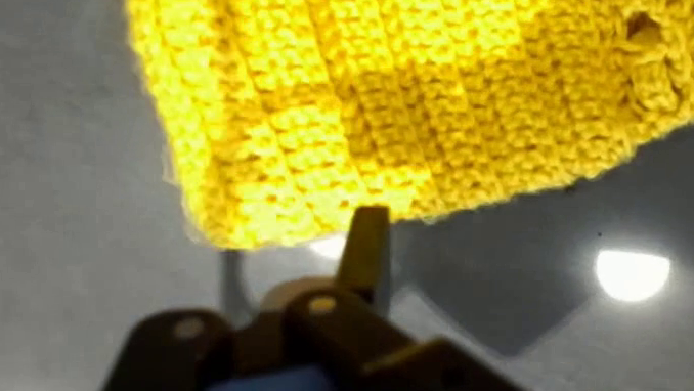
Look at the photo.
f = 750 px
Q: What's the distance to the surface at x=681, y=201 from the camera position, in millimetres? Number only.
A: 287
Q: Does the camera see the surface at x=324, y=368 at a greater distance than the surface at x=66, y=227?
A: No.
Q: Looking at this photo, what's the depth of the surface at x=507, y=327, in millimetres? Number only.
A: 304
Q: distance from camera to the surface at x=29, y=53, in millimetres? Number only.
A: 292
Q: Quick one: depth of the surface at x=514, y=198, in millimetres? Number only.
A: 292
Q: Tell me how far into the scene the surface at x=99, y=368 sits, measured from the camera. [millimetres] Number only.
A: 320
